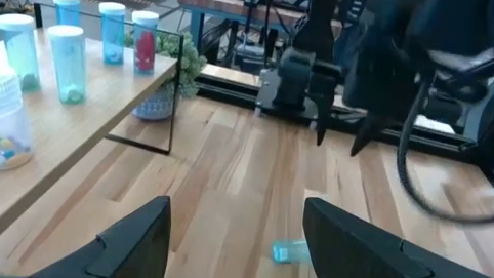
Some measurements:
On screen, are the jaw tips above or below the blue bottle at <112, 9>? below
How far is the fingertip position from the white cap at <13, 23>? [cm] ~26.8 cm
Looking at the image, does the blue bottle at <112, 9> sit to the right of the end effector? nope
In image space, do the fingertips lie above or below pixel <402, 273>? above
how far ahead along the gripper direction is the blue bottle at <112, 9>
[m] ~0.283 m
